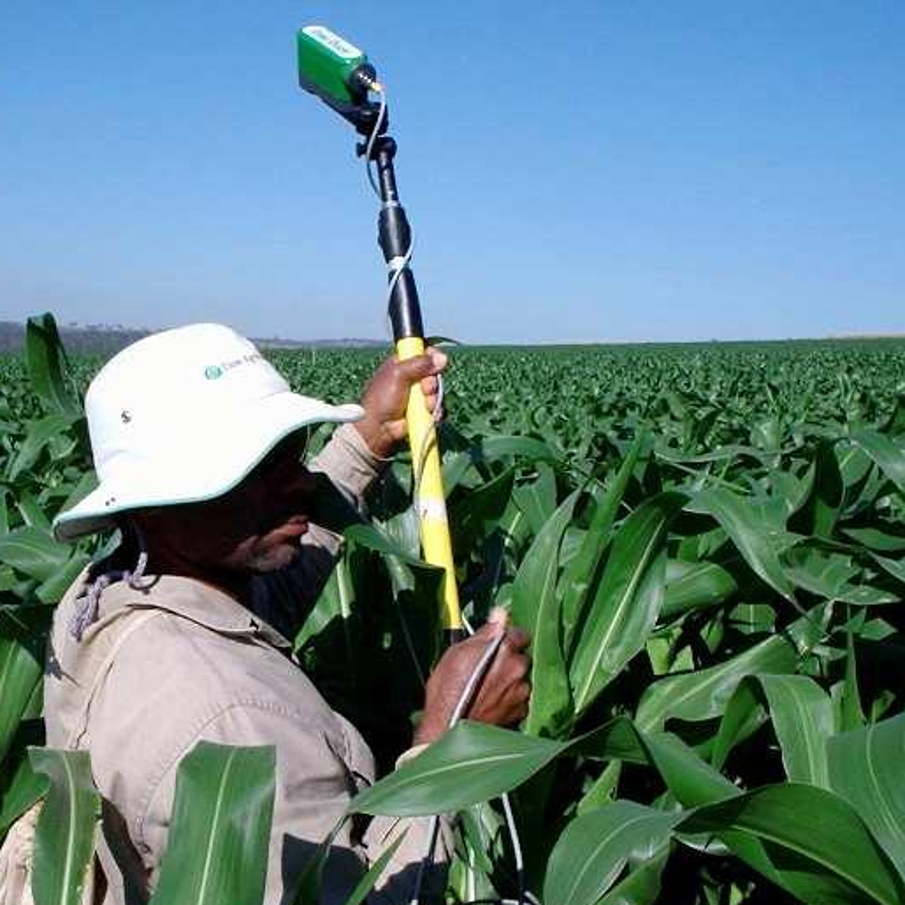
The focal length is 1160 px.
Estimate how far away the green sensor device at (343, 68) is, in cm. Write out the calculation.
Endpoints: (295, 43), (379, 102)
True size ≈ 17.9 cm
Size in pixels = √((379 − 295)² + (102 − 43)²) = 103 px
Depth = focal length × true size ÷ size in pixels = 1160 × 17.9 ÷ 103 = 201.6 cm
